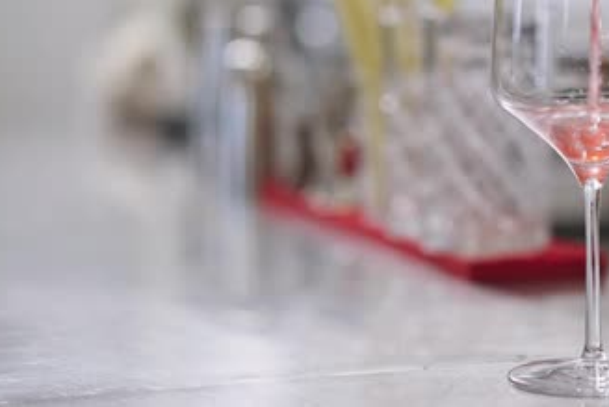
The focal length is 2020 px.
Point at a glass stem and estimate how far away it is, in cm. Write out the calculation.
Location: (593, 270)
Opposite edges: (591, 181), (593, 357)
Span in the image = √((593 − 591)² + (357 − 181)²) = 176 px
Actual span ≈ 7.8 cm
Depth = focal length × actual span / span in the image = 2020 × 7.8 / 176 = 89.5 cm
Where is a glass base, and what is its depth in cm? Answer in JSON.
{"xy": [595, 378], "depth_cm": 88.0}
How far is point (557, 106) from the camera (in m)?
0.88
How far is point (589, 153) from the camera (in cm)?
89.1
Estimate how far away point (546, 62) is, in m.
0.90
